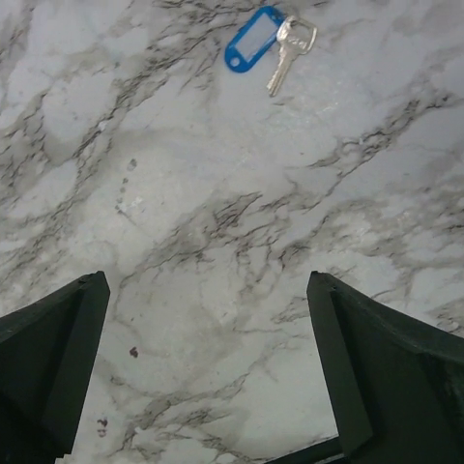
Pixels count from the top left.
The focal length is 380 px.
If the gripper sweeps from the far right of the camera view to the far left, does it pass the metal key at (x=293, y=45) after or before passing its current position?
before
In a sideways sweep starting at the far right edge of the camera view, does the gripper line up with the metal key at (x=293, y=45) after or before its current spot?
before
